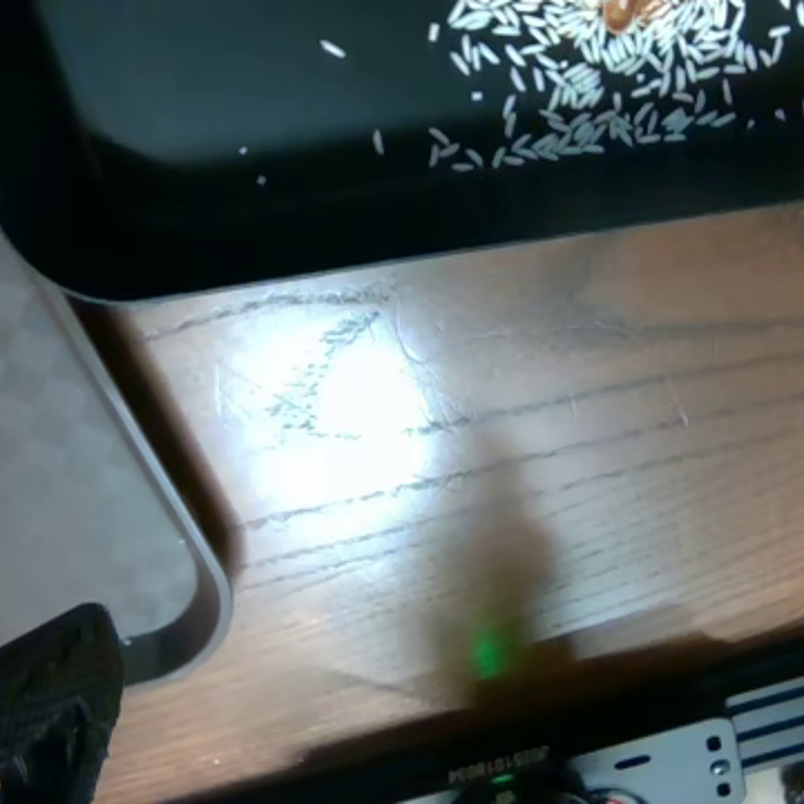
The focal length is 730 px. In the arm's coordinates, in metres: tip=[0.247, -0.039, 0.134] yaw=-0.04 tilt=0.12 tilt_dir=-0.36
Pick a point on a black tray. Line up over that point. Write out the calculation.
Black tray: pixel (115, 97)
Where the gripper would land: (413, 298)
Error right in the picture ≈ -0.077 m
Error up in the picture ≈ 0.059 m
Picture right, in the arm's axes = (cos(yaw), sin(yaw)) = (cos(-0.04), sin(-0.04)) = (0.999, -0.040)
Picture up, in the arm's axes = (-sin(yaw), cos(yaw)) = (0.040, 0.999)
Move = error right × picture right + error up × picture up = -0.077 × (0.999, -0.040) + 0.059 × (0.040, 0.999) = (-0.075, 0.062) m
New position = tip + move = (0.247, -0.039) + (-0.075, 0.062) = (0.172, 0.023) m
Distance to move = √((-0.075)² + 0.062²) = 0.097 m
Lined up already (within 0.02 m)? 0.097 ≥ 0.02, so no
